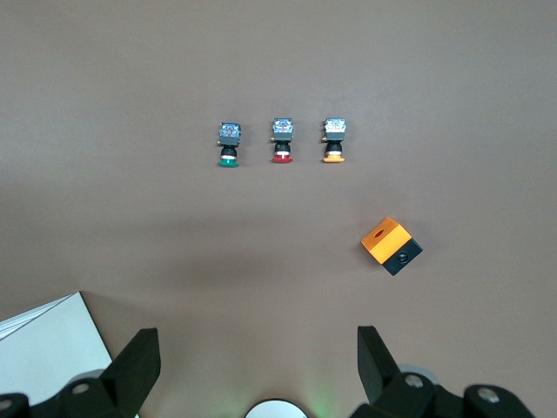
Q1. What is the depth value of the yellow button located at x=333, y=139, in inches?
A1. 24.2 in.

Q2. Find the distance between point x=337, y=27 and the camera. (Unit: inches)
A2. 23.8 in.

Q3. i need the depth for point x=376, y=109
(Unit: inches)
A3. 24.6 in.

Q4. How far does point x=85, y=297 lie from the point of view of this shot, in inches?
A4. 27.7 in.

Q5. distance camera point x=120, y=340
(Unit: inches)
A5. 28.2 in.

